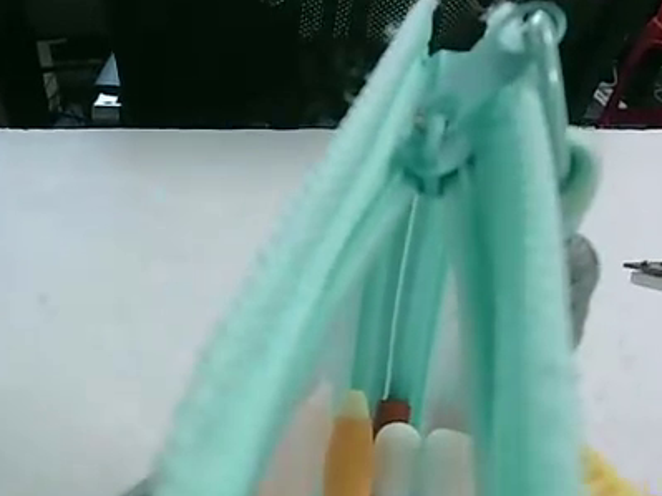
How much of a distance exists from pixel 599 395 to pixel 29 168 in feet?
1.101

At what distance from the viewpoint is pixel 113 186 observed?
0.431 metres

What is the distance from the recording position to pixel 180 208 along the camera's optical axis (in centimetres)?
41.8

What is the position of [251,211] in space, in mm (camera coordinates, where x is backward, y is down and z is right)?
(-419, -20, -45)

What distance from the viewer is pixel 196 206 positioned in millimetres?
420

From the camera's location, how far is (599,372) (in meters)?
0.342

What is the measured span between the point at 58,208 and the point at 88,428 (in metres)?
0.155

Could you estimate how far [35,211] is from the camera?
41.0 cm

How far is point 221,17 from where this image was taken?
62.7cm

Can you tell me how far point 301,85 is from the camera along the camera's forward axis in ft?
2.169

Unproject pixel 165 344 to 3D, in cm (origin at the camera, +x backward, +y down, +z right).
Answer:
(-34.1, 4.4, -7.7)

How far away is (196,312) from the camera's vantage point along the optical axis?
14.07 inches

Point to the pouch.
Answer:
(515, 392)

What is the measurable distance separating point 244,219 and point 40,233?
10.9 centimetres

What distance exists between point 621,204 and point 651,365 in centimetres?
12.4
